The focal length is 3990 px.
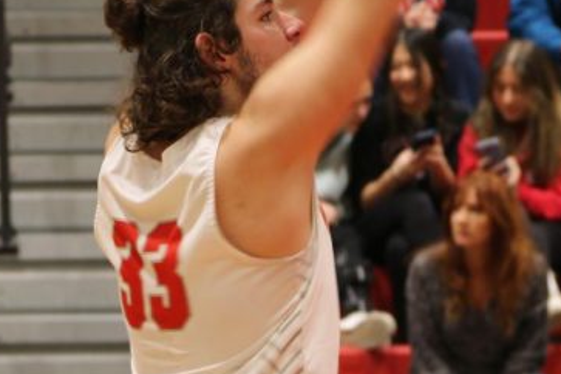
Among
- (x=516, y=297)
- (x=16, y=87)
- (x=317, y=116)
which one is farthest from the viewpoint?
(x=16, y=87)

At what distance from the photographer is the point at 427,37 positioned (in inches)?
621

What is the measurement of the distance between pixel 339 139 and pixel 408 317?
127cm

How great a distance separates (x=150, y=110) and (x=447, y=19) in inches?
386

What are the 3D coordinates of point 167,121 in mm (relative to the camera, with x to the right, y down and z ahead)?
(-187, -109, 6636)

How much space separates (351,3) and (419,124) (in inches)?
378

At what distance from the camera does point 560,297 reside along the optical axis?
14.9 metres

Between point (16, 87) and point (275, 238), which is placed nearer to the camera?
point (275, 238)

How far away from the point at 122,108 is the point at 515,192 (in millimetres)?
8264

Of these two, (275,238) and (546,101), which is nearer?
(275,238)

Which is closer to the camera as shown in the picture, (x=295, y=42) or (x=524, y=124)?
(x=295, y=42)

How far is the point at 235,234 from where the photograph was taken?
647cm

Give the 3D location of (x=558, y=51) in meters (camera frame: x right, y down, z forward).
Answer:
(1.15, -0.56, 16.43)

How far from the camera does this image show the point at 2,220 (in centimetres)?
1625

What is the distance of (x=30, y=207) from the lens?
16.6m

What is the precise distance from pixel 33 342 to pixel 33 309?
24 cm

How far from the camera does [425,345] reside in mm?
14453

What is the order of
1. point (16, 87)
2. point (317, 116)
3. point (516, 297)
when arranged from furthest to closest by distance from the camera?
point (16, 87), point (516, 297), point (317, 116)

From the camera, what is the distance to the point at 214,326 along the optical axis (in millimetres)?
6616

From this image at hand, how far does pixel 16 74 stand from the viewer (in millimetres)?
17492

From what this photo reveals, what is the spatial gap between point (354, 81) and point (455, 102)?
979 centimetres

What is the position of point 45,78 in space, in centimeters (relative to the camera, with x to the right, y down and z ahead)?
(-103, -48, 1749)

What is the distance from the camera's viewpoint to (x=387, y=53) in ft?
51.9
